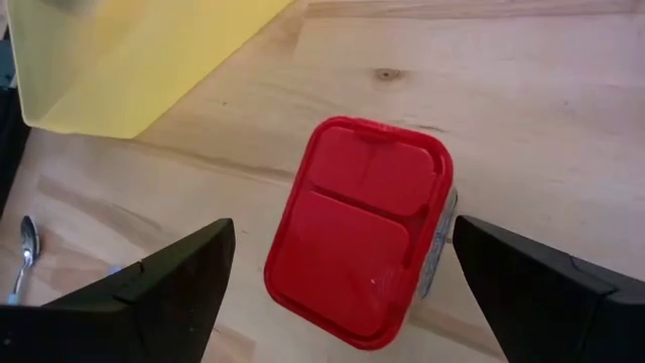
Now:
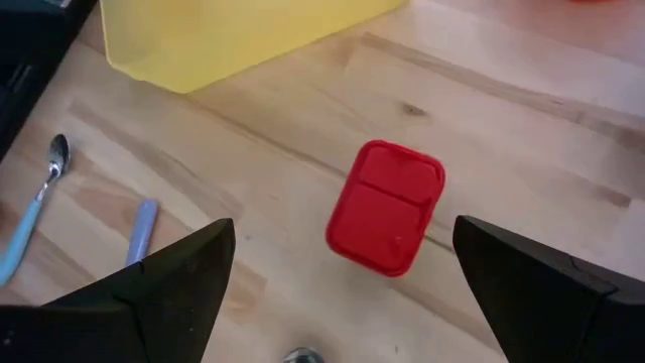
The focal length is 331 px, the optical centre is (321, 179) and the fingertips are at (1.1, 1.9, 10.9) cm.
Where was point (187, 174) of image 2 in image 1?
[152, 229]
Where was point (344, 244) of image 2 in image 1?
[294, 298]
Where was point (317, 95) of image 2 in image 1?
[271, 93]
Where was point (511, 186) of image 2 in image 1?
[556, 138]
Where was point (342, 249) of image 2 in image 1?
[296, 305]
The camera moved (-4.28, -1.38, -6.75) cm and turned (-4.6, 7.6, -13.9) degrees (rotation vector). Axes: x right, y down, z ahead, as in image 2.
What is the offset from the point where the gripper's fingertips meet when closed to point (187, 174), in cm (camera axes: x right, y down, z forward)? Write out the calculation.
Same point in image 1: (152, 229)
Lens distortion: small
With the camera's turn undone = (152, 229) rotated by (4.6, -7.6, 13.9) degrees = (89, 155)
Disparity in x = 89 - 187 = -98 px
Pixels from centre = 89 - 321 = -232 px
Depth = (focal length * move right - pixels from centre * move ahead) / disparity = (331 * (-4.28) - (-232) * (-6.75)) / (-98) = (-1416.68 - 1566) / (-98) = -2982.68 / (-98) = 30.4 cm
Right of the camera = (x - centre x) * depth / focal length = (187 - 321) * 30.4 / 331 = -12.3 cm
Down from the camera = (y - centre y) * depth / focal length = (174 - 179) * 30.4 / 331 = -0.5 cm
Offset = (right, down, depth) - fingertips = (-12.3, -0.5, 30.4) - (1.1, 1.9, 10.9) = (-13.4, -2.4, 19.5) cm
Between the fingers? no
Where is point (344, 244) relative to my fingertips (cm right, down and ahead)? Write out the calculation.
Same point in image 1: (294, 298)
Lens distortion: small
With the camera's turn undone = (294, 298) rotated by (4.6, -7.6, 13.9) degrees = (226, 256)
Disparity in x = 226 - 344 = -118 px
Pixels from centre = 226 - 321 = -95 px
Depth = (focal length * move right - pixels from centre * move ahead) / disparity = (331 * (-4.28) - (-95) * (-6.75)) / (-118) = (-1416.68 - 641.25) / (-118) = -2057.93 / (-118) = 17.4 cm
Right of the camera = (x - centre x) * depth / focal length = (344 - 321) * 17.4 / 331 = 1.2 cm
Down from the camera = (y - centre y) * depth / focal length = (244 - 179) * 17.4 / 331 = 3.4 cm
Offset = (right, down, depth) - fingertips = (1.2, 3.4, 17.4) - (1.1, 1.9, 10.9) = (0.1, 1.5, 6.5) cm
Between the fingers? no
